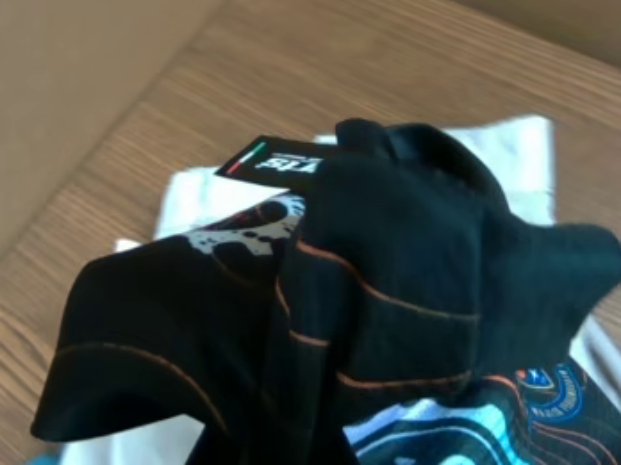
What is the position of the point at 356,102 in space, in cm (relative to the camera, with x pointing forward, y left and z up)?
(42.4, -3.2, 9.5)

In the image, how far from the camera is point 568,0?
404mm

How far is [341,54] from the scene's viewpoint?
1.453 ft

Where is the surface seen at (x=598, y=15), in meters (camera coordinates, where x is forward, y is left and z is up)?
(0.399, -0.194, 0.147)

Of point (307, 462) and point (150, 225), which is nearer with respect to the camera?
point (307, 462)

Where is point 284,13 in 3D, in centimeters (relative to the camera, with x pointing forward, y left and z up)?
(46.3, 2.1, 17.7)

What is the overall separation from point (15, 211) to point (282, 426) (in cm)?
37.7

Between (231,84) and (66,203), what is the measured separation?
0.151m

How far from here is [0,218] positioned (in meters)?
0.384

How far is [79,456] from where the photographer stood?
12.18 inches

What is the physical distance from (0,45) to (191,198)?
14.1 centimetres

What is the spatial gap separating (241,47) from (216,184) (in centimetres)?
15.0

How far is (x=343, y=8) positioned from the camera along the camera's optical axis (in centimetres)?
46.0

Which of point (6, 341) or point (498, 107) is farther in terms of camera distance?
point (498, 107)

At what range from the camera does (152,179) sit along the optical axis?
1.353 feet

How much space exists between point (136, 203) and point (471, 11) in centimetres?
29.2

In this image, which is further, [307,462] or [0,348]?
[0,348]

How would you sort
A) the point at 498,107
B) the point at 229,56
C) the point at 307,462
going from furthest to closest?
the point at 229,56
the point at 498,107
the point at 307,462

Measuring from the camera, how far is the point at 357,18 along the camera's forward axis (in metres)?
0.455

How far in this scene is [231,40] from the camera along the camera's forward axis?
0.457m

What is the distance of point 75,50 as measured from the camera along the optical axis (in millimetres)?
369

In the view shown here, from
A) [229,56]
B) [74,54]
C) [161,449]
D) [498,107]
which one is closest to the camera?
[161,449]

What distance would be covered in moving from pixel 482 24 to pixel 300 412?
1.410ft
